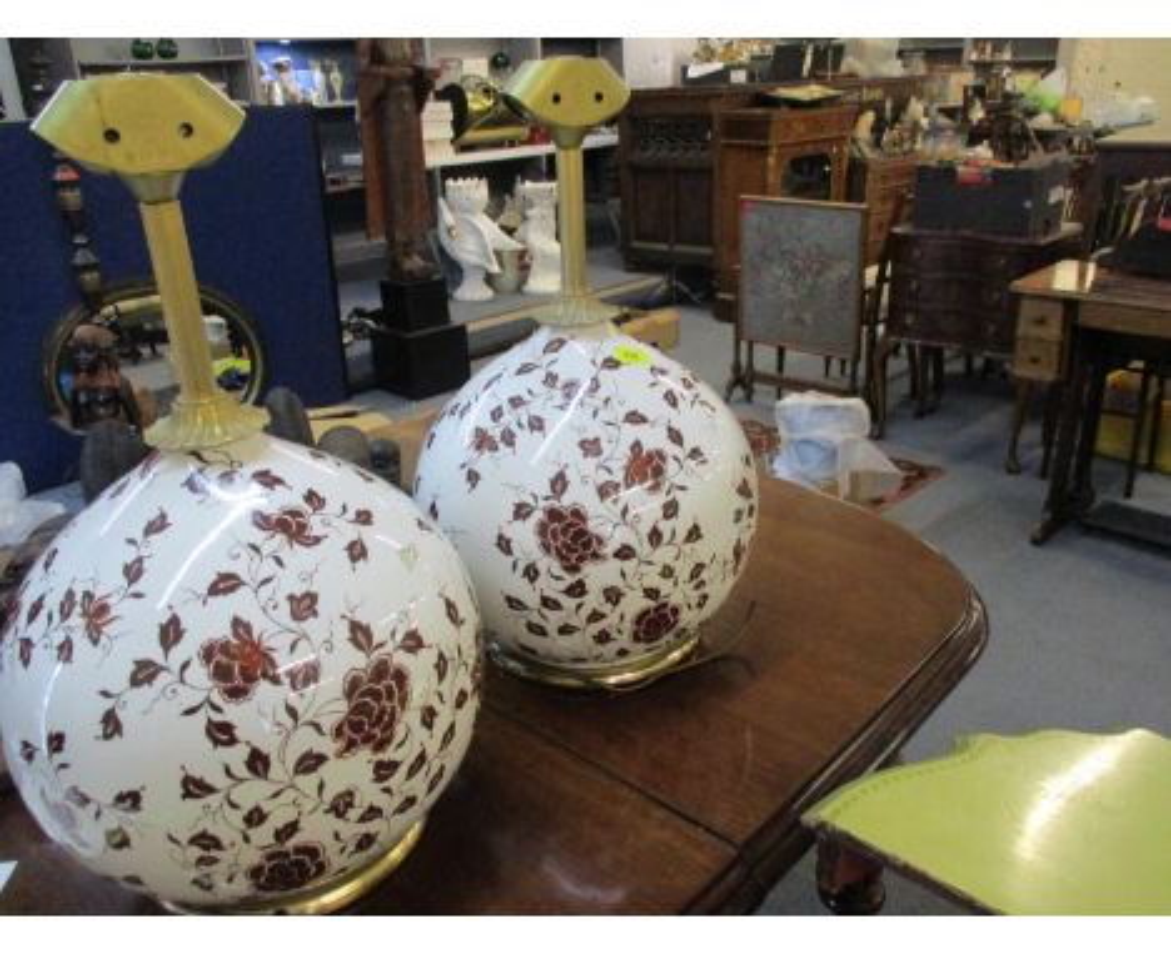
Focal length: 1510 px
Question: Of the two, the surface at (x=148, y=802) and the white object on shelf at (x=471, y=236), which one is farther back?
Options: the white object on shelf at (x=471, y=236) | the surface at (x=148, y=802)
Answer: the white object on shelf at (x=471, y=236)

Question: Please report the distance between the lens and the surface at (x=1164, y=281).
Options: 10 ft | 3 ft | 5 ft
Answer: 10 ft

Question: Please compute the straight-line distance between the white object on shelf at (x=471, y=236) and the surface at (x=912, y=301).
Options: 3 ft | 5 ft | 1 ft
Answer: 5 ft

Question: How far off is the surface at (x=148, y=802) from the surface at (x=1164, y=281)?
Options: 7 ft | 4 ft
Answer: 7 ft

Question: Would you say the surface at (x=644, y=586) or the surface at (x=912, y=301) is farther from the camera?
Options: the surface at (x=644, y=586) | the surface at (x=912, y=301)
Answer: the surface at (x=912, y=301)

